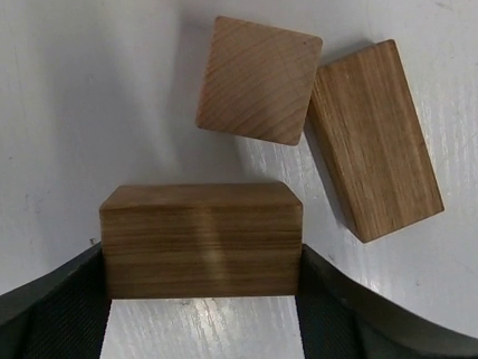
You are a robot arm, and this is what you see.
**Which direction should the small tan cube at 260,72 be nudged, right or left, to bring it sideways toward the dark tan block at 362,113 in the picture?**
Right.

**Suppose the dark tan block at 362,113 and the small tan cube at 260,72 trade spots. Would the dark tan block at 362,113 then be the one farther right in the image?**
No.

